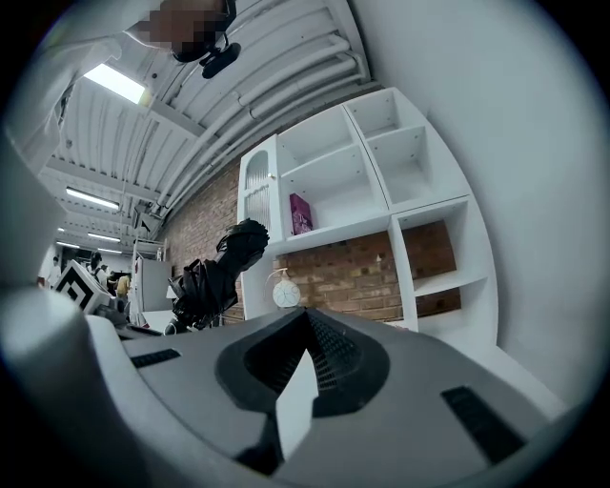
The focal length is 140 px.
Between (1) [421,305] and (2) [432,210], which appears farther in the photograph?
(1) [421,305]

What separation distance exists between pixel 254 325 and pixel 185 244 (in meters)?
2.57

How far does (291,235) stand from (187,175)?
80.58 inches

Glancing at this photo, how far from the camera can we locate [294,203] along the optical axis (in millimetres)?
699

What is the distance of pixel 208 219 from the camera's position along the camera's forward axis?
5.144 ft

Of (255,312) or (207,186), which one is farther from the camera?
(207,186)

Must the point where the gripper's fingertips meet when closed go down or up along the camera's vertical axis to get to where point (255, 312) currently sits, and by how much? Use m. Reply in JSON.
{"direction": "down", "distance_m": 0.338}

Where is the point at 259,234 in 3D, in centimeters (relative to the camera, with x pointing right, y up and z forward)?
(-9.2, 0.7, 27.1)

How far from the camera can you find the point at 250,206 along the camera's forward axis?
734 mm

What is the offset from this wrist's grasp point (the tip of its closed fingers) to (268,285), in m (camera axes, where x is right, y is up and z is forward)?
(-0.230, -0.230, 0.726)

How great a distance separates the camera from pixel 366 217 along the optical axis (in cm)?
46.0

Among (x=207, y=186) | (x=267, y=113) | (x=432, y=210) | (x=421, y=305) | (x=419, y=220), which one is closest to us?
(x=432, y=210)

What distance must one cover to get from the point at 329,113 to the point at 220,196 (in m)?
1.45

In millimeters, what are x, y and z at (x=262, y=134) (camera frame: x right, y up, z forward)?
(-493, 1135, 1347)

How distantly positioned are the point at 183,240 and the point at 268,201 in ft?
7.21

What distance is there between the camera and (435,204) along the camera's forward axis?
0.36m

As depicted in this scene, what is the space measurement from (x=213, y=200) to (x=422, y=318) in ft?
7.20

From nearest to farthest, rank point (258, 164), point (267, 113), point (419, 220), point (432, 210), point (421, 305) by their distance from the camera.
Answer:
point (432, 210) → point (419, 220) → point (421, 305) → point (258, 164) → point (267, 113)

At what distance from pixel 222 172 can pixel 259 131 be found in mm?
739

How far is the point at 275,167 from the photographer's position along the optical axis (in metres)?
0.68

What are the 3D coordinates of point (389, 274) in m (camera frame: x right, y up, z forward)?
(0.417, -0.186, 0.669)

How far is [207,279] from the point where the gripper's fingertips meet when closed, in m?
0.15

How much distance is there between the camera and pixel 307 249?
0.90 m

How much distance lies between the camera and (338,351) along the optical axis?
0.208ft

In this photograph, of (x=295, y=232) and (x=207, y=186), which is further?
(x=207, y=186)

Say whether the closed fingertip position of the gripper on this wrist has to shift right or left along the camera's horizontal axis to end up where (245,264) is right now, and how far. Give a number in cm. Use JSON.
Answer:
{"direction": "left", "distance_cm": 10.3}

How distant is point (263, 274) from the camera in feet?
2.69
